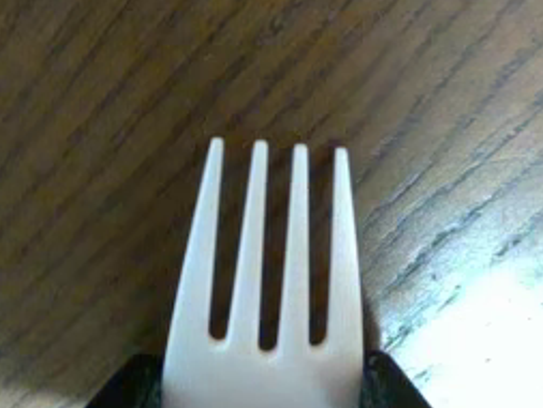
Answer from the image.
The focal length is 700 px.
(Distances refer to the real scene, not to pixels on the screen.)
The Euclidean distance from pixel (189, 71) to pixel (155, 56) measures 5 mm.
The picture puts pixel (9, 260) at a depth of 93 mm.
From the viewpoint of this photo, pixel (119, 80) is 84 mm away.
